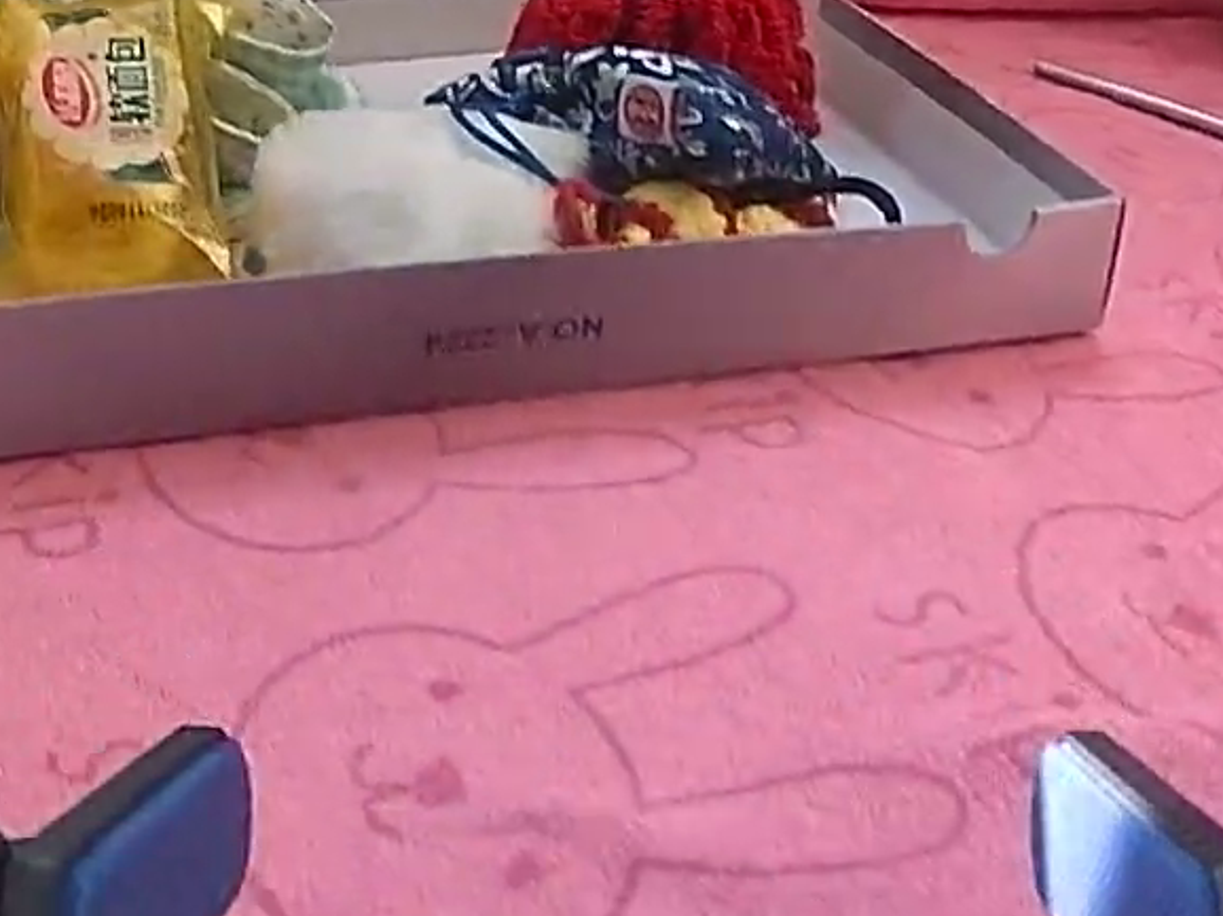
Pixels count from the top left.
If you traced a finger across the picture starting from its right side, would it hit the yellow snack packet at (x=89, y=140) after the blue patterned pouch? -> yes
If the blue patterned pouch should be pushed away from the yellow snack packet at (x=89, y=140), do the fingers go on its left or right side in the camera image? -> left
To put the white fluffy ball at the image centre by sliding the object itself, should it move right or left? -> right
